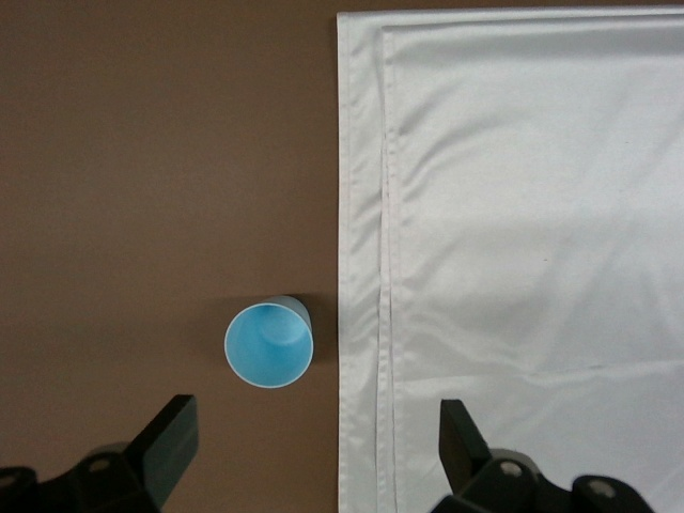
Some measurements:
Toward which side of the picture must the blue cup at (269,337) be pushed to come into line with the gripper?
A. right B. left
A.

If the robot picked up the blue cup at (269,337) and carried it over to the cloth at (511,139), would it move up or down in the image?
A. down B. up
B.

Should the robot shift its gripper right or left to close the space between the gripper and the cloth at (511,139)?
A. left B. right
B.

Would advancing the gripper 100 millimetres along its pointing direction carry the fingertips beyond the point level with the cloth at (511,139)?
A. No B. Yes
A.

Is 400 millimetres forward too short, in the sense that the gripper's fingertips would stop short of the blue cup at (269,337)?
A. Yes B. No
B.

